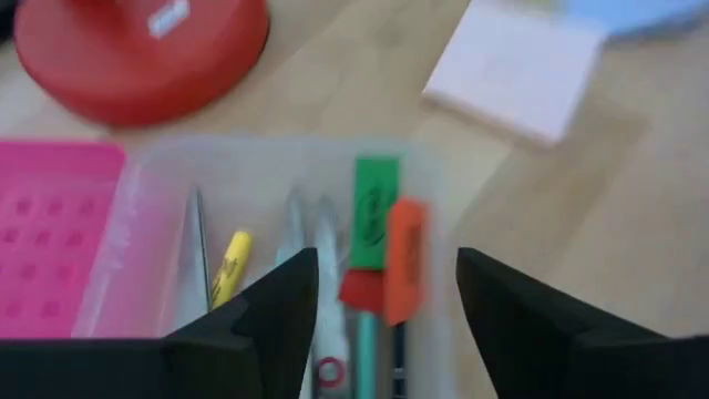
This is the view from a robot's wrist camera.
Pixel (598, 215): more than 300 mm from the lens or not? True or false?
false
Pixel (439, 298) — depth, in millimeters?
162
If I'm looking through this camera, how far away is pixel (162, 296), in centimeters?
15.1
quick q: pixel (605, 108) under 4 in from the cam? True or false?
false
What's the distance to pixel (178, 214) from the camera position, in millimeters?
170
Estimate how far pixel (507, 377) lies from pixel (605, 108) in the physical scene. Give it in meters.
0.183
